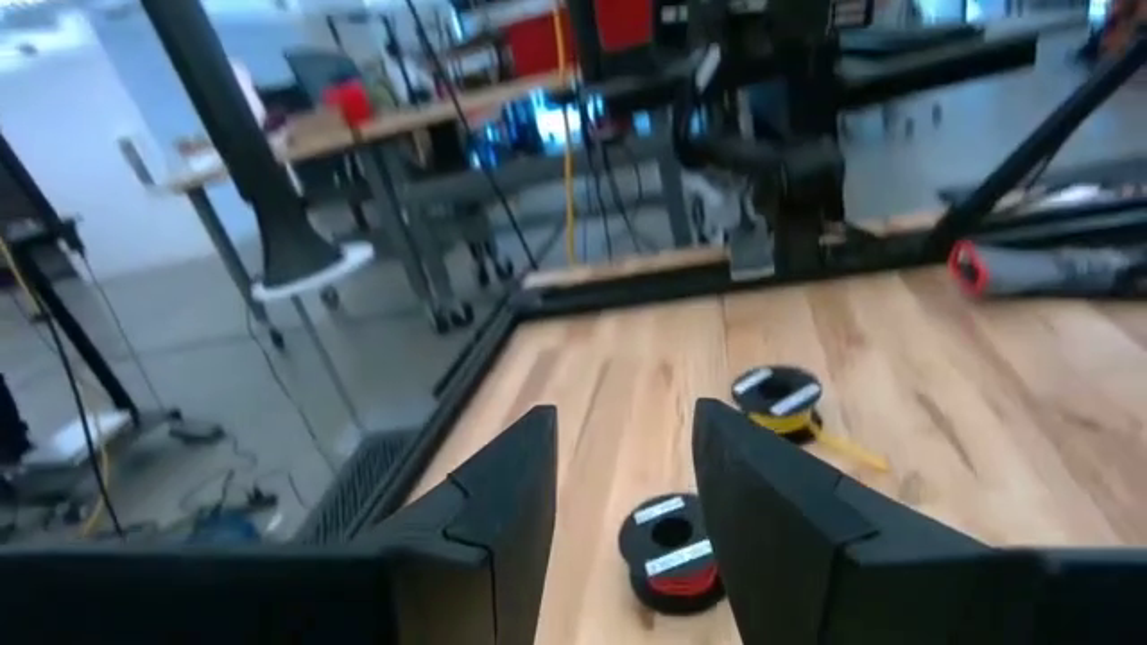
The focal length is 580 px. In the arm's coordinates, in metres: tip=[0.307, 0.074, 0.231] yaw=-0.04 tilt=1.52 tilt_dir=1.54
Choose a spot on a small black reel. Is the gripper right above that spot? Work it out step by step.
Small black reel: pixel (664, 540)
Where the gripper would land: below the picture
Error right in the picture ≈ -0.010 m
Error up in the picture ≈ 0.180 m
Picture right, in the arm's axes = (cos(yaw), sin(yaw)) = (cos(-0.04), sin(-0.04)) = (0.999, -0.040)
Picture up, in the arm's axes = (-sin(yaw), cos(yaw)) = (0.040, 0.999)
Move = error right * picture right + error up * picture up = -0.010 * (0.999, -0.040) + 0.180 * (0.040, 0.999) = (-0.003, 0.180) m
Goal = tip + move = (0.307, 0.074) + (-0.003, 0.180) = (0.304, 0.254) m
Length of the move = sqrt((-0.003)^2 + 0.180^2) = 0.180 m
Lined up (within 0.02 m)? 0.180 >= 0.02, so no
